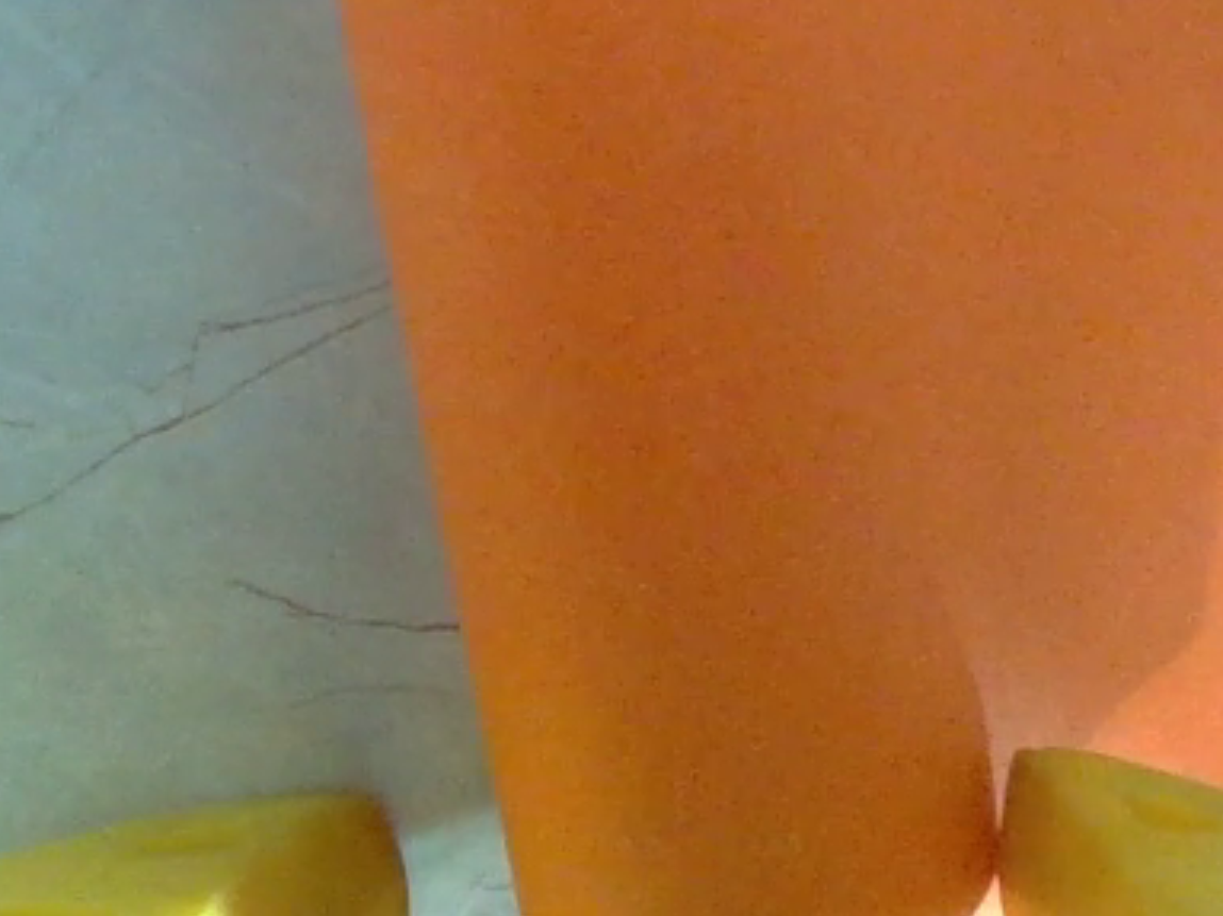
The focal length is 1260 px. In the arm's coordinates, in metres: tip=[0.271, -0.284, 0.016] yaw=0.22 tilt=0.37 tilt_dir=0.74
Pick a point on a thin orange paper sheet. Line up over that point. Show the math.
Thin orange paper sheet: pixel (911, 4)
Going straight down, the gripper lands at: (666, 820)
Error right in the picture ≈ 0.017 m
Error up in the picture ≈ 0.058 m
Picture right, in the arm's axes = (cos(yaw), sin(yaw)) = (cos(0.22), sin(0.22)) = (0.976, 0.218)
Picture up, in the arm's axes = (-sin(yaw), cos(yaw)) = (-0.218, 0.976)
Move = error right · picture right + error up · picture up = 0.017 · (0.976, 0.218) + 0.058 · (-0.218, 0.976) = (0.004, 0.060) m
Goal = tip + move = (0.271, -0.284) + (0.004, 0.060) = (0.275, -0.224) m
Length of the move = √(0.004² + 0.060²) = 0.060 m
Lined up before the move (within 0.02 m)? 0.060 ≥ 0.02, so no
